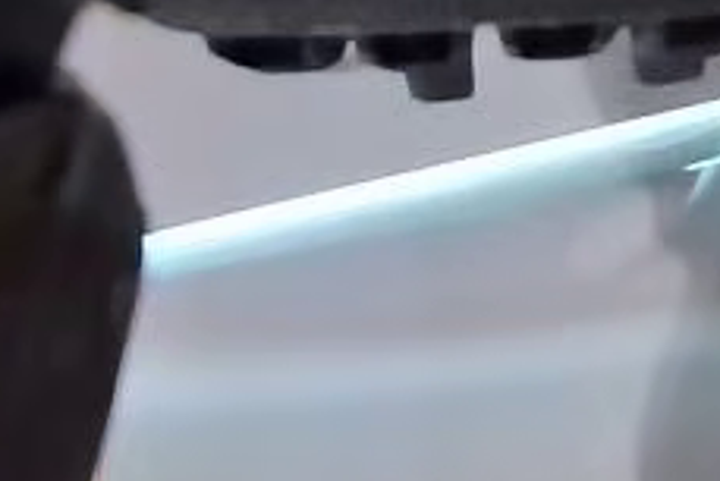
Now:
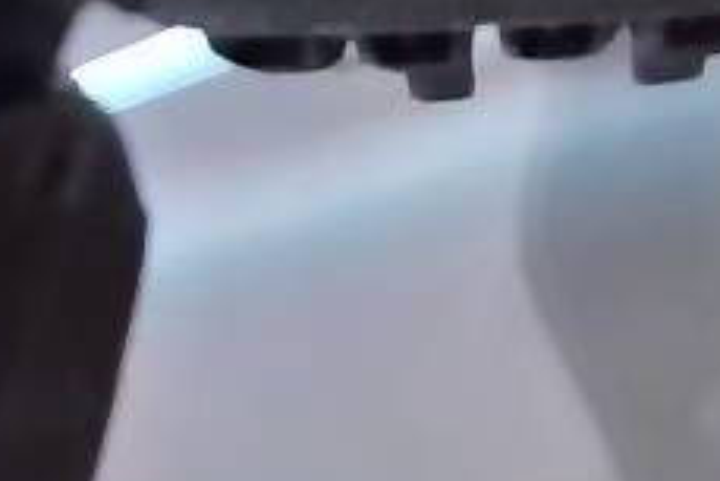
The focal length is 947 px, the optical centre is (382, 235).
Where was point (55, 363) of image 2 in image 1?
on the gripper
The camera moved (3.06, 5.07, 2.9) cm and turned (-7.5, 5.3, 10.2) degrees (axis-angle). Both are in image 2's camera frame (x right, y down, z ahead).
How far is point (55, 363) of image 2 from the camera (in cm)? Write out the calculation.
In image 1: it moves with the camera, so can't triangulate
Estimated depth ≈ 6.1 cm
